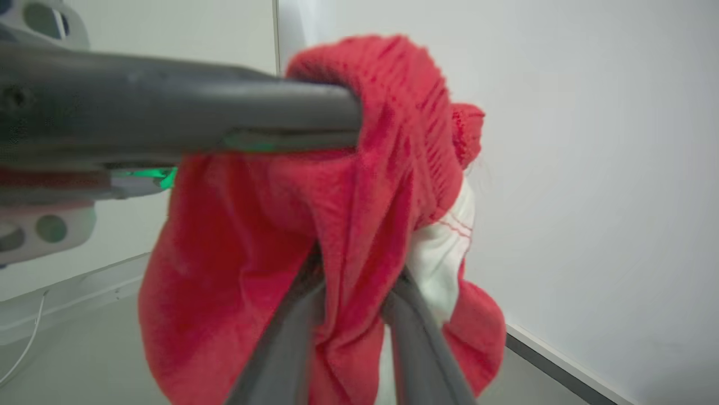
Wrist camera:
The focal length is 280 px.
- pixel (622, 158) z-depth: 39.5 cm.
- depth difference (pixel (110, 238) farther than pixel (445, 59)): 11.8 cm.
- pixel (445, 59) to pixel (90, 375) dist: 91.6 cm.
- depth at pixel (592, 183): 43.5 cm.
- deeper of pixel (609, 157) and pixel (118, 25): Pixel (118, 25).
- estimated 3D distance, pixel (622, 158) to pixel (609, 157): 1.6 cm.
